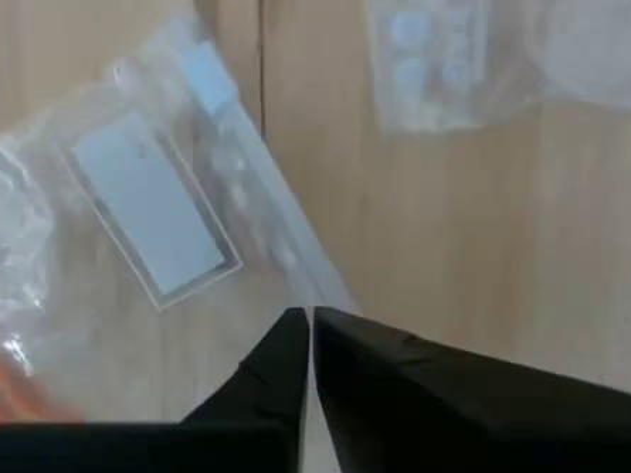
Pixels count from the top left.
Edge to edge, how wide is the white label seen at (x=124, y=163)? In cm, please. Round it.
2 cm
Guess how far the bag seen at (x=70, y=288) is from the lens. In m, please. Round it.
0.13 m
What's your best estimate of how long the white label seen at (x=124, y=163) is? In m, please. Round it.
0.05 m
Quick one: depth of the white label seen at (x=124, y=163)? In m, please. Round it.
0.12 m
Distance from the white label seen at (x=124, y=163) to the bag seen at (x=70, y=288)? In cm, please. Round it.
4 cm
